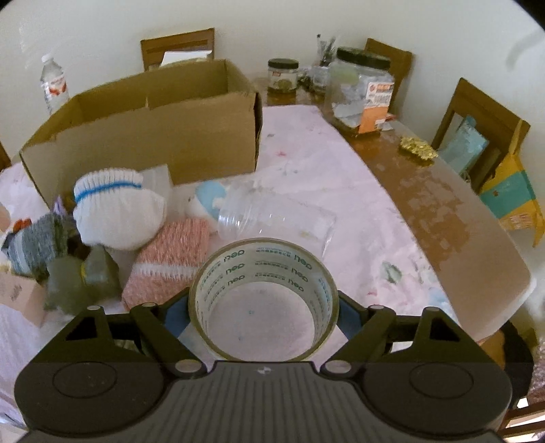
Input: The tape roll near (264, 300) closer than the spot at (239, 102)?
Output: yes
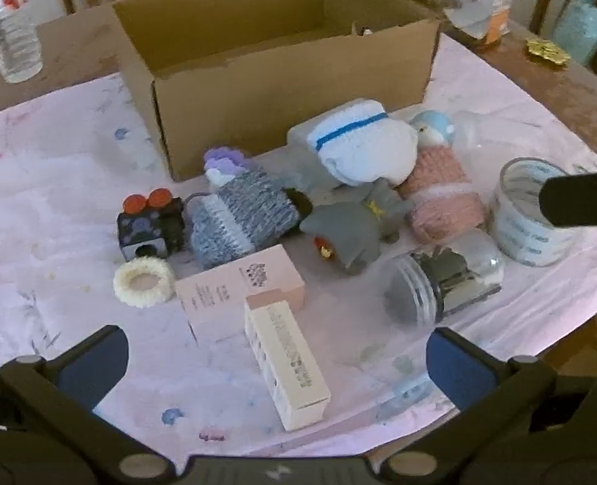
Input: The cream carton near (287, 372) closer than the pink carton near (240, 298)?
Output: yes
